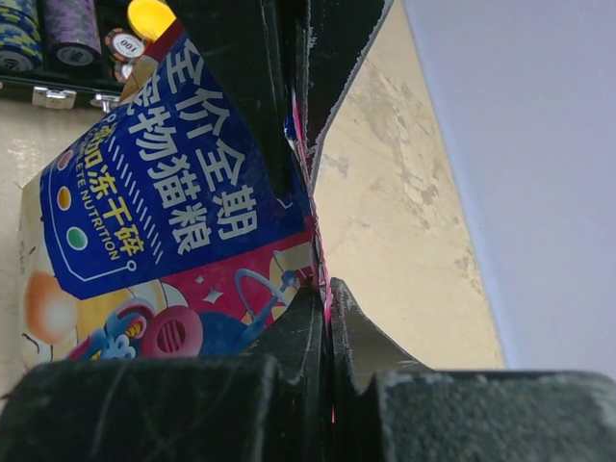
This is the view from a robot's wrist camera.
### For this image, determine the depth of point (317,342).
about 9 centimeters

### depth from camera for point (189,230)
about 16 centimeters

### distance camera point (51,155)
about 36 centimeters

